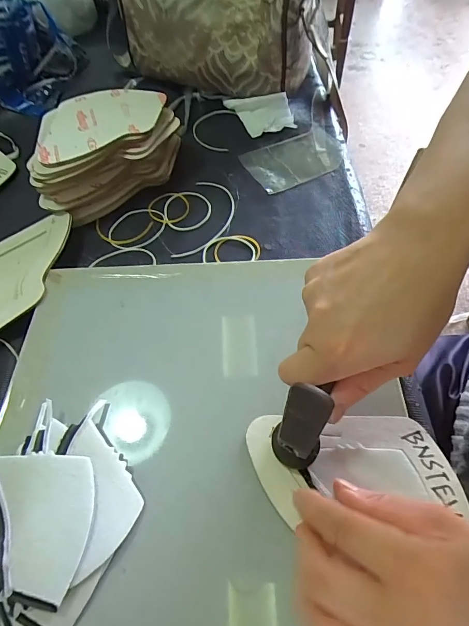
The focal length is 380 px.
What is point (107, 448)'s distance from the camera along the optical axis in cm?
24.4

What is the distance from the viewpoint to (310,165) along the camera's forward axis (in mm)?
433

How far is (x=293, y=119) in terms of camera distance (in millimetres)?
472

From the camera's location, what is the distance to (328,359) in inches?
7.84

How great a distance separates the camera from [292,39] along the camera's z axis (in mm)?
418

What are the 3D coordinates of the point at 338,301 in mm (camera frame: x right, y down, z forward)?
(57, -6, 203)

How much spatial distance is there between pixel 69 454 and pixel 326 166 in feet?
1.27

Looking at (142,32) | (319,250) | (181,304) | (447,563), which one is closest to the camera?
(447,563)

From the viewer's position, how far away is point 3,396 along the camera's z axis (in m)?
0.30

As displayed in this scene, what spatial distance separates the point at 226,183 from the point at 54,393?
278 millimetres

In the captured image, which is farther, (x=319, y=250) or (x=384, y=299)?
(x=319, y=250)

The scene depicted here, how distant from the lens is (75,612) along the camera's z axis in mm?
203

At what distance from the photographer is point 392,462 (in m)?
0.23

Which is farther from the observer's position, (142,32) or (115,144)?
(142,32)

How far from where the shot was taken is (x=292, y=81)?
18.30 inches

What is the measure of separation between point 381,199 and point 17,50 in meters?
1.30

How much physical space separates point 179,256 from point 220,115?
233 millimetres

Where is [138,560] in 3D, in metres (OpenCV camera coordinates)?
(-0.055, 0.143, 0.216)

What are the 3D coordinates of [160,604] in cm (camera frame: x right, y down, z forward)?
(-4.1, 16.0, 20.6)

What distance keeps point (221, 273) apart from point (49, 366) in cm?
15.8

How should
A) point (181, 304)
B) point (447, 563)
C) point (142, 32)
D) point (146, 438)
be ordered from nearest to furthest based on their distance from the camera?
point (447, 563), point (146, 438), point (181, 304), point (142, 32)

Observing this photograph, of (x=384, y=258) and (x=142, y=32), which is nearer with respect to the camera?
(x=384, y=258)

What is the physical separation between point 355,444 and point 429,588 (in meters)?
0.09
